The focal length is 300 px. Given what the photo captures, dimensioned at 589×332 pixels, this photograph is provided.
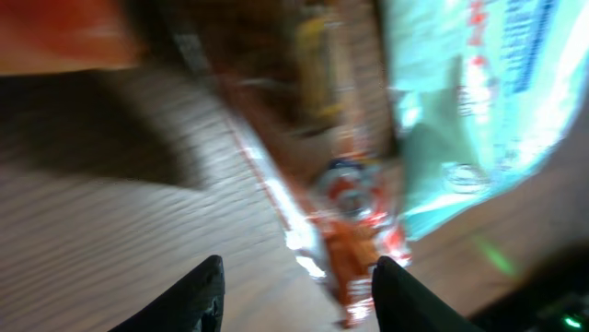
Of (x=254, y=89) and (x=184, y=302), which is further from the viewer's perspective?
(x=254, y=89)

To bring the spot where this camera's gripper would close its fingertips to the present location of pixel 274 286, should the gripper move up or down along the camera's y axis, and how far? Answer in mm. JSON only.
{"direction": "down", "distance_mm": 29}

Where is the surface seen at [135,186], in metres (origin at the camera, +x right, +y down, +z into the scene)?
(-0.055, 0.007, 0.101)

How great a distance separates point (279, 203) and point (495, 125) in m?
0.084

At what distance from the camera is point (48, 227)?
0.318ft

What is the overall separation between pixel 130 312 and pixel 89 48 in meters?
0.115

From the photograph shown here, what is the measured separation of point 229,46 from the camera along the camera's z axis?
0.286 feet

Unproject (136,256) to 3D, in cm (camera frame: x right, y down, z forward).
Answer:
(-6.2, 3.5, 11.5)

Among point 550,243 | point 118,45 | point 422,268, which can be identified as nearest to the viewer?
point 118,45

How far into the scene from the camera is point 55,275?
107mm

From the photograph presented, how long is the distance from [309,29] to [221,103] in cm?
3.6

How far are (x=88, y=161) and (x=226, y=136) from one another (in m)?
0.043

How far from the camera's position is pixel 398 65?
0.105 m

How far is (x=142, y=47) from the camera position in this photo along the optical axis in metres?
0.081

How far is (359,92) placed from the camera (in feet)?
0.369

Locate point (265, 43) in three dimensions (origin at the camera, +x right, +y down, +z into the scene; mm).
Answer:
(-9, -37, 89)

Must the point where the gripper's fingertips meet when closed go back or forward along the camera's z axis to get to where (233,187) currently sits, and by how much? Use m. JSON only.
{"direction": "forward", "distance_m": 0.020}

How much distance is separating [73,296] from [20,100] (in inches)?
3.06

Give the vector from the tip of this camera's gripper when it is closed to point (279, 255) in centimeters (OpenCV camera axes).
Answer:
(-0.7, 0.9, 4.9)

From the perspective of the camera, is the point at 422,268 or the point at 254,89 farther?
the point at 422,268

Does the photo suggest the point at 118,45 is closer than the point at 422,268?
Yes

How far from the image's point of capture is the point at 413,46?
98 millimetres

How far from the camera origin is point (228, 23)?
0.084m

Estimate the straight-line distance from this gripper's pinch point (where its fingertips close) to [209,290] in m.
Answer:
0.026

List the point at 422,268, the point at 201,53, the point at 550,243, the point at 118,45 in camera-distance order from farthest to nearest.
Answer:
the point at 550,243 → the point at 422,268 → the point at 201,53 → the point at 118,45

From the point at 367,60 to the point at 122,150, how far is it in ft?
0.288

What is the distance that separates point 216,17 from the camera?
0.271 feet
